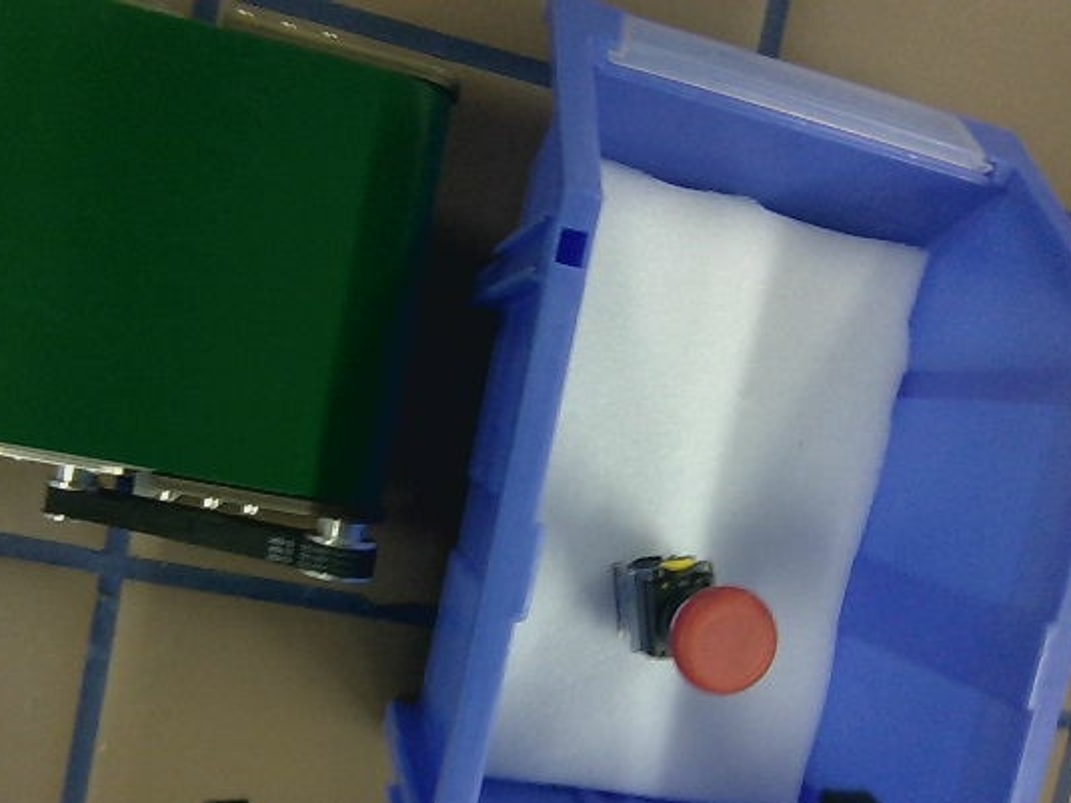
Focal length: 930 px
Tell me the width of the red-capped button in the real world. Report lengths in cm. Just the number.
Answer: 3.7
